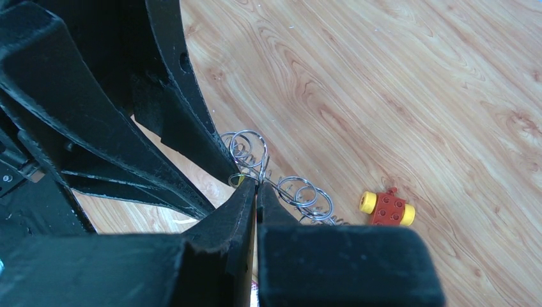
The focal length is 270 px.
(1) Do you think the spot at column 471, row 274 or the spot at column 31, row 125 is closer to the camera?
A. the spot at column 31, row 125
B. the spot at column 471, row 274
Solution: A. the spot at column 31, row 125
(2) Which of the spot at column 209, row 135 and the spot at column 438, row 36 is the camera farther from?
A. the spot at column 438, row 36
B. the spot at column 209, row 135
Solution: A. the spot at column 438, row 36
(3) What distance separates the spot at column 488, row 267 from the camera?
A. 0.18 m
B. 0.64 m
C. 0.34 m
Solution: C. 0.34 m
(4) quick check: the spot at column 86, row 279 or the spot at column 279, row 54 closer to cam?
A. the spot at column 86, row 279
B. the spot at column 279, row 54
Solution: A. the spot at column 86, row 279
(5) Tell me the distance between the spot at column 209, row 135 and the spot at column 438, row 36.
A. 0.41 m
B. 0.28 m
Solution: A. 0.41 m
(6) Let me check the distance from the spot at column 471, row 274 to the spot at column 488, row 267.
A. 0.02 m
B. 0.04 m
Solution: A. 0.02 m
